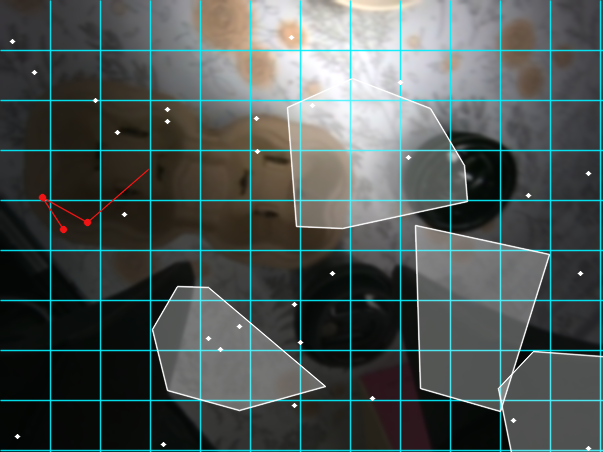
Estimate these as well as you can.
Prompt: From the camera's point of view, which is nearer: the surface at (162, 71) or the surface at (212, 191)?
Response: The surface at (212, 191).

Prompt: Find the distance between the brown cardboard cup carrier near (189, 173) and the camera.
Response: 24.5 cm.

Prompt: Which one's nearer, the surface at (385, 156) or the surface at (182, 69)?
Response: The surface at (182, 69).

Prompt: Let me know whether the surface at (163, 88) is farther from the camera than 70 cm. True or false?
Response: False.

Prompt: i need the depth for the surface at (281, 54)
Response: 30.4 cm.

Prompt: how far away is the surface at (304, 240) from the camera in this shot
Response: 29.1 cm.

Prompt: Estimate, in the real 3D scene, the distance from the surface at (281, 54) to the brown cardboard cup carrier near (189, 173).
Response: 13.6 cm.

